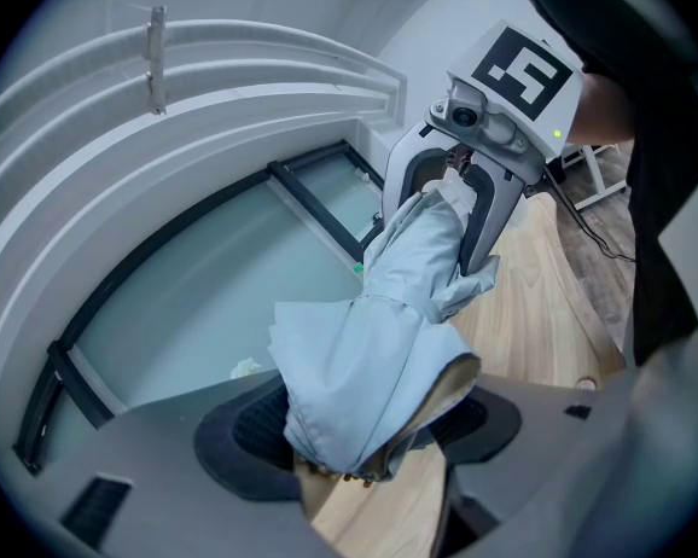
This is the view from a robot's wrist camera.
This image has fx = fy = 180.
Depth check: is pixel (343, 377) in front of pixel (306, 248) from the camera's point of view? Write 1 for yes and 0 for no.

1

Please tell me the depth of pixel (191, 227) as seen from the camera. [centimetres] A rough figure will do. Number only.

86

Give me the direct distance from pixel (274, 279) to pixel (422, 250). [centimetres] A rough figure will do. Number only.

106

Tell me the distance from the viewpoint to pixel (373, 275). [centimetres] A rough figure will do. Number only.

12

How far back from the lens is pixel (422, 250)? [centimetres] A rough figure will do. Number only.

13

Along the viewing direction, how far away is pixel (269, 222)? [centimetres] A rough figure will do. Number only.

114

